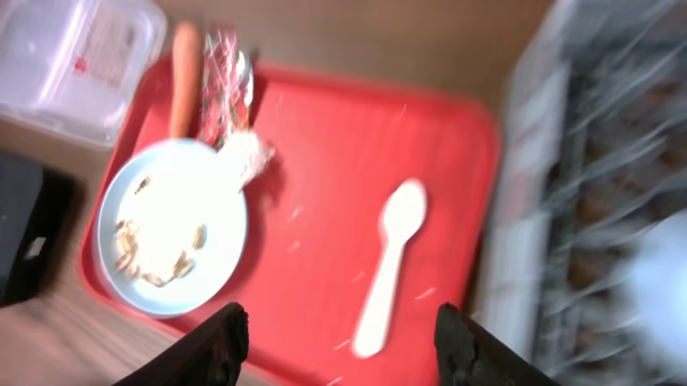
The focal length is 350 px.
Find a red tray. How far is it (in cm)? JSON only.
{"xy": [359, 135], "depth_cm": 35.0}
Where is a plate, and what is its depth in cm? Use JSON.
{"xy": [206, 202], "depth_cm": 37.3}
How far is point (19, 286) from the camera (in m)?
0.41
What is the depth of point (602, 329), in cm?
26.6
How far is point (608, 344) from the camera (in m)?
0.26
